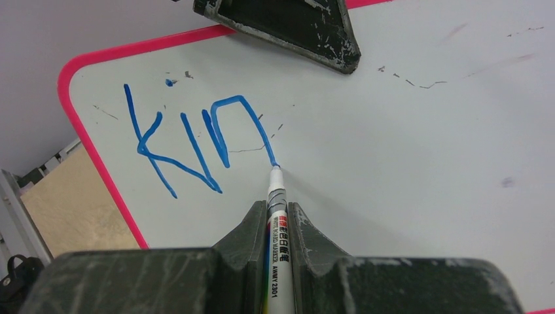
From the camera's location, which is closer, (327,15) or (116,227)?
(327,15)

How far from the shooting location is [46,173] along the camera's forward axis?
19.58 inches

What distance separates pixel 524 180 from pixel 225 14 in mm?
217

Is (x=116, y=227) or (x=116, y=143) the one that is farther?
(x=116, y=227)

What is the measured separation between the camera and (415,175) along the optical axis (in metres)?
0.188

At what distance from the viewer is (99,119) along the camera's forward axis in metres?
0.162

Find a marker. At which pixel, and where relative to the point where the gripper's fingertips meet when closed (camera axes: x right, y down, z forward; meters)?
[276, 186], offset (-0.001, -0.012, 0.005)

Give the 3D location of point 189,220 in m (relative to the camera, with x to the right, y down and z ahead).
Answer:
(-0.064, 0.041, 0.195)

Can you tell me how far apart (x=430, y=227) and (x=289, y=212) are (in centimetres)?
13.3

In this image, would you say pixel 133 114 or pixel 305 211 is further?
pixel 305 211

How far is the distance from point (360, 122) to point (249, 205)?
0.090m

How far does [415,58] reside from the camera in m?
0.158

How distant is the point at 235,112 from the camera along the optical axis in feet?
0.549

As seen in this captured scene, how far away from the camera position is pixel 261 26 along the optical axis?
135mm

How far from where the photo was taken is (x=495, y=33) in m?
0.154

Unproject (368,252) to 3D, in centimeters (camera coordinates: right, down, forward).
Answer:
(6.4, 6.7, 21.0)

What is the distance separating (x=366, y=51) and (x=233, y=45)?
0.073 metres

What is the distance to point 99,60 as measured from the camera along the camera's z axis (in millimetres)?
151
